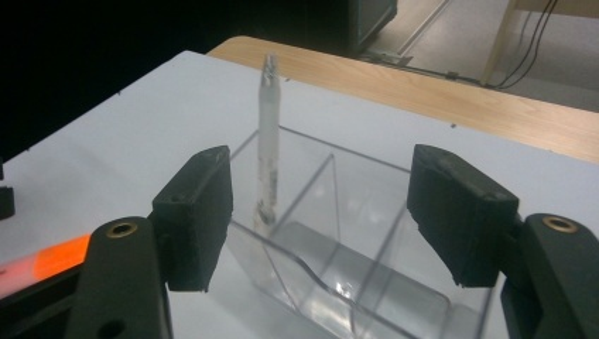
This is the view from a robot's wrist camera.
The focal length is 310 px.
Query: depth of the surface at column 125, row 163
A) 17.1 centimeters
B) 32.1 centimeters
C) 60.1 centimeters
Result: B)
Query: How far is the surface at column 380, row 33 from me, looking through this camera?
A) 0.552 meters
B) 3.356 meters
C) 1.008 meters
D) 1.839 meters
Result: D)
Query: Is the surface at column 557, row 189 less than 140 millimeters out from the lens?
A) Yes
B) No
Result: B)
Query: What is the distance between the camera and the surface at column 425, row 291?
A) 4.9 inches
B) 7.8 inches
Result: B)
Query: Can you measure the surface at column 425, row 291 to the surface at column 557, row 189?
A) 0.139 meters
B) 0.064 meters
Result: A)
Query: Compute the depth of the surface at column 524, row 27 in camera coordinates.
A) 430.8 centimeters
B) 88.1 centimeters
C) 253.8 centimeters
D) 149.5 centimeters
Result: D)
